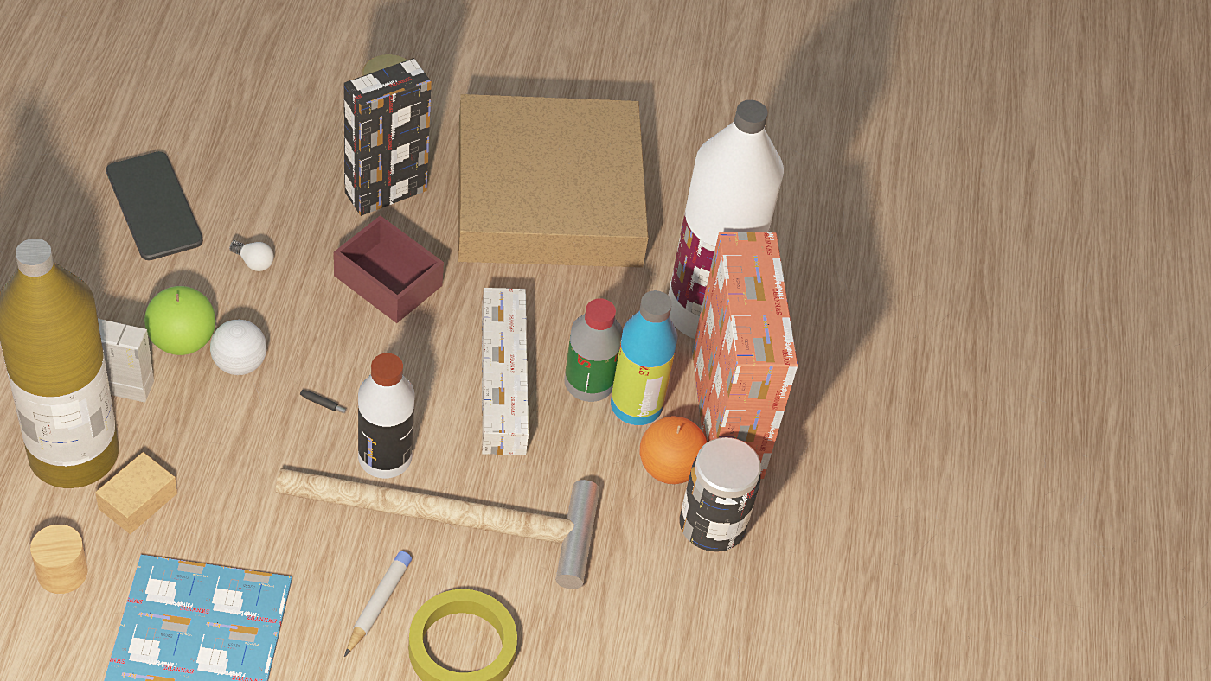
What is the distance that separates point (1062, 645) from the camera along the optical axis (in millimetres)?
1964

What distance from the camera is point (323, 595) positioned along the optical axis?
6.288ft

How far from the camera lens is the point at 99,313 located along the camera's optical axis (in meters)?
2.089

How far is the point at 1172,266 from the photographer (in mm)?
2276

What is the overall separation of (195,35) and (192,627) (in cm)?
78.6

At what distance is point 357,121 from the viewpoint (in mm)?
2089

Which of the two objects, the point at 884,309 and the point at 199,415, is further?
the point at 884,309

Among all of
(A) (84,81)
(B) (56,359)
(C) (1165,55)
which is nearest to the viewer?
(B) (56,359)

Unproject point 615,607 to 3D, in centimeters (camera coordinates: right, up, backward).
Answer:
(1.0, -25.8, -194.0)

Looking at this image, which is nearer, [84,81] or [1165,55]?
[84,81]

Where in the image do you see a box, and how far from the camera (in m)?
(745, 343), 1.898 m

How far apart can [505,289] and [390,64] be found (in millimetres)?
290

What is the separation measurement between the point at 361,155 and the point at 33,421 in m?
0.459

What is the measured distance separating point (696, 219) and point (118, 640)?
2.263 ft

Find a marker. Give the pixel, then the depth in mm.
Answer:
(379, 599), 1904 mm

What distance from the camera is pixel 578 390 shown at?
6.799ft

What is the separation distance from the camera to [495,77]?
2348 millimetres

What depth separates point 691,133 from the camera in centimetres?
232.5

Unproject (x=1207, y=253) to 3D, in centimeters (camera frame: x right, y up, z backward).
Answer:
(68.7, 9.9, -229.3)
